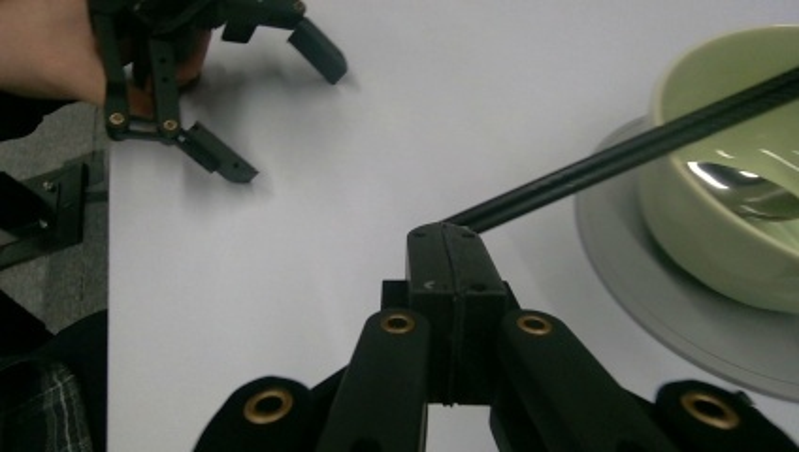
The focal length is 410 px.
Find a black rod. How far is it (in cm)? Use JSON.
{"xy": [622, 149], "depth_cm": 13.5}
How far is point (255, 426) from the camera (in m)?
0.052
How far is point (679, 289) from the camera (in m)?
0.179
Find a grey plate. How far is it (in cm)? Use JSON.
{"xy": [658, 311], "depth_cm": 17.5}
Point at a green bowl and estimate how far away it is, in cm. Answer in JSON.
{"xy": [726, 234], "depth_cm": 12.9}
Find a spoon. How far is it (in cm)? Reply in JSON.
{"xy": [754, 189], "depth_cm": 18.3}
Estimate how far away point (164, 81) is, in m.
0.211
